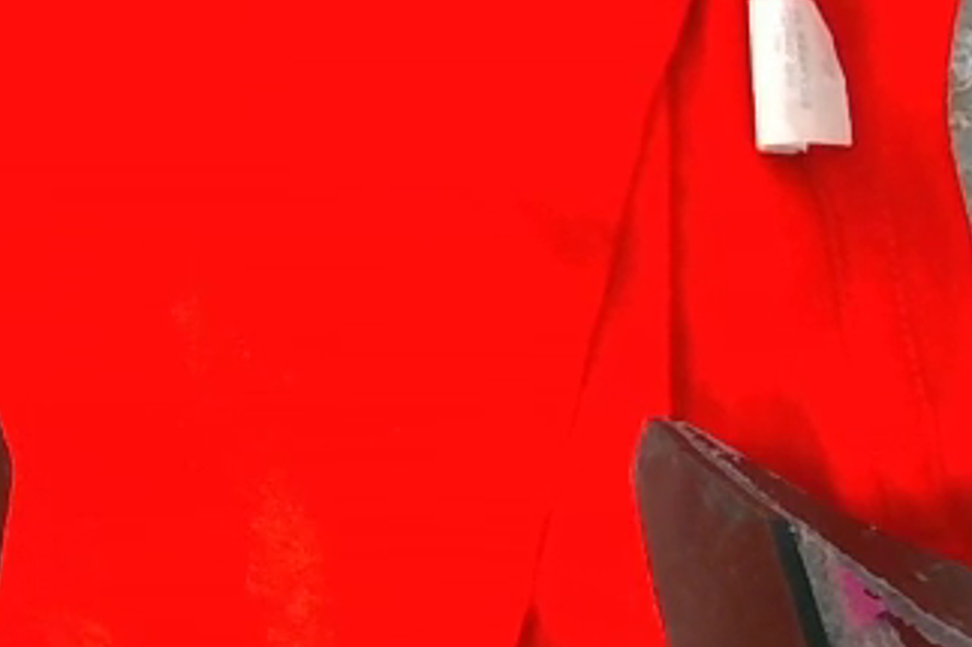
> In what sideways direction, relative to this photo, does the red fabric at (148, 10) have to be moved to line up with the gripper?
right
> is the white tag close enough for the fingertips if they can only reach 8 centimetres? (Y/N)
N.
